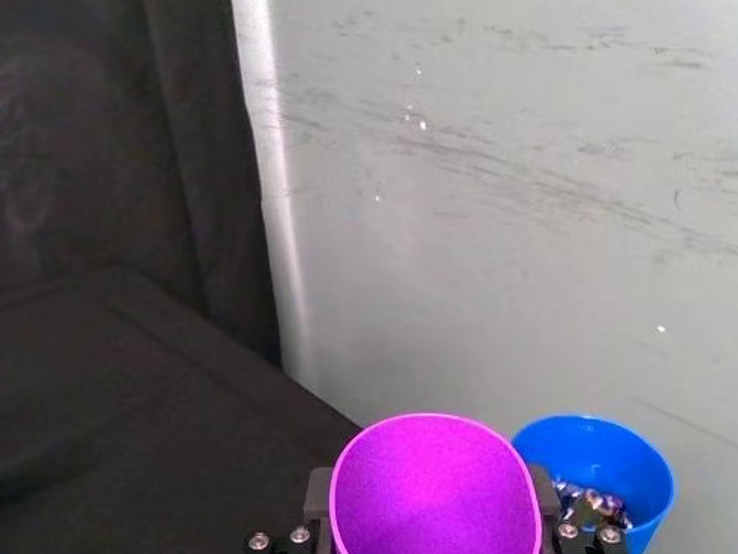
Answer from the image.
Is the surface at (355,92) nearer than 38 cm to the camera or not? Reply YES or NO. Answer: NO
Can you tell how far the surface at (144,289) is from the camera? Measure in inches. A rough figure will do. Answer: Approximately 29 in.
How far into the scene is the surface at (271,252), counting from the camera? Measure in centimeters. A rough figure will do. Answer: The camera is 104 cm from the surface at (271,252).
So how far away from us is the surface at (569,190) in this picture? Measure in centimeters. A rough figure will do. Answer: It's roughly 58 cm from the lens.
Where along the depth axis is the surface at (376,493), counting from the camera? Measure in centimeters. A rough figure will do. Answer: Around 16 cm.
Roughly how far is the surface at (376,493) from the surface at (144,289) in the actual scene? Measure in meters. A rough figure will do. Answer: Approximately 0.65 m.
